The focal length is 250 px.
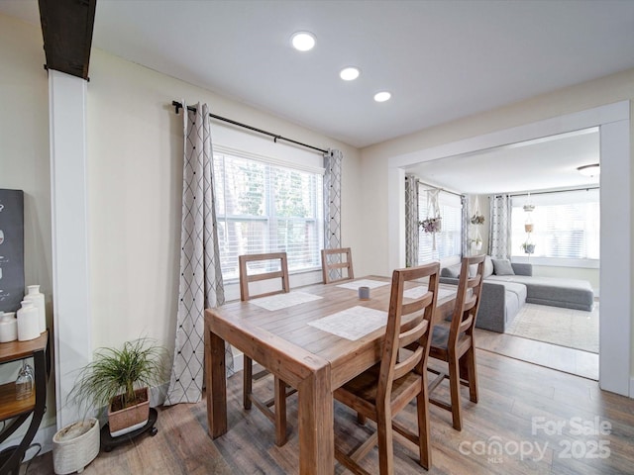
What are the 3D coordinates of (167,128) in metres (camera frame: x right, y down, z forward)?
(-1.19, -0.87, 2.00)

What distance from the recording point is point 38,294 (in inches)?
54.9

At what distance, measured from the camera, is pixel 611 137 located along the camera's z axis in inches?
78.4

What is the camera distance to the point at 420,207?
494 centimetres

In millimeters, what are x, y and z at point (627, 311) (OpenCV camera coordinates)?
(2424, 576, 1958)

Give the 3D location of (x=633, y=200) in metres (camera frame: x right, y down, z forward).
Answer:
(2.44, -0.29, 1.94)

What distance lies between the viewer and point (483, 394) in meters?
2.01

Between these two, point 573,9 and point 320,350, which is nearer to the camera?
point 320,350

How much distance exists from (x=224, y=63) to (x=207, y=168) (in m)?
0.78

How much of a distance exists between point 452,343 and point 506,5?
6.46 ft

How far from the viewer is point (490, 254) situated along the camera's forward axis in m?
7.02

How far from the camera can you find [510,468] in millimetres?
1365

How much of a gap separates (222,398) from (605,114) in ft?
11.7

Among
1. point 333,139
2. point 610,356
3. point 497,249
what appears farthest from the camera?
point 497,249

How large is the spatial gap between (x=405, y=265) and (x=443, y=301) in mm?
1966

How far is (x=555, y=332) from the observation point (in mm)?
3312

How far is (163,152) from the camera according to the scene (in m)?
1.99

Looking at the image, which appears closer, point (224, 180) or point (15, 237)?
point (15, 237)

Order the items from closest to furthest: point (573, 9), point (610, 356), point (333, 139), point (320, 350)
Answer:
point (320, 350), point (573, 9), point (610, 356), point (333, 139)

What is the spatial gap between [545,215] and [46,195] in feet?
29.1

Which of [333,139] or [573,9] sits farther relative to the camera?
[333,139]

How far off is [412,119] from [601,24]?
143cm

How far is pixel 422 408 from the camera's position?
52.9 inches
